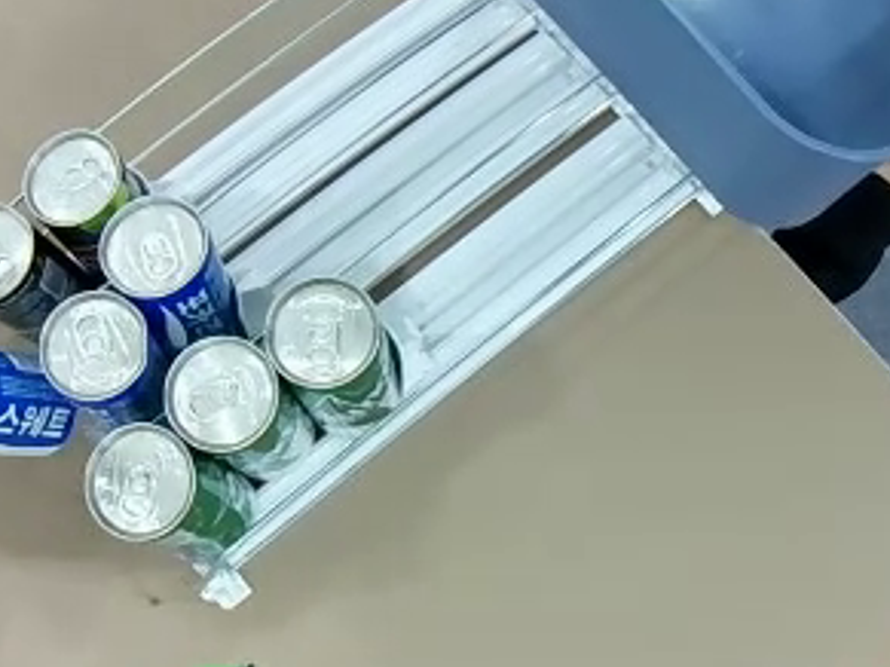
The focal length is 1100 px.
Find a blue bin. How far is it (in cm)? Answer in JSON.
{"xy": [790, 19], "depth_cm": 44.6}
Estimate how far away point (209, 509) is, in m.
0.500
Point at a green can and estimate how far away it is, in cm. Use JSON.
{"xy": [334, 350], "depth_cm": 48.0}
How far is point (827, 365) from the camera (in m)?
0.634
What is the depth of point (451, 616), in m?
0.595
